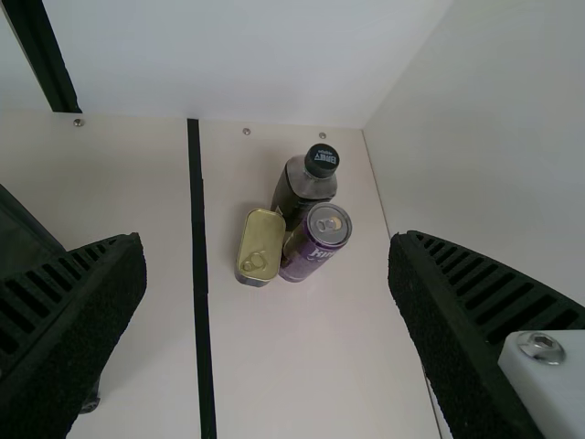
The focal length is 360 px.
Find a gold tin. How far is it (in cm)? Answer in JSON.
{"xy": [262, 237], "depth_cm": 49.2}
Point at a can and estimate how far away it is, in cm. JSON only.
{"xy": [324, 232], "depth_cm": 40.0}
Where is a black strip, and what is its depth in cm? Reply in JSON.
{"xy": [27, 14], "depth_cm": 40.3}
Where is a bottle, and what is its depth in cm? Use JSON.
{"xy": [307, 183], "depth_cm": 44.7}
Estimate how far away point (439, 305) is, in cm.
7.9
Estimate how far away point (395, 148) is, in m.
0.595
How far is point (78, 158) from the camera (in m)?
0.515
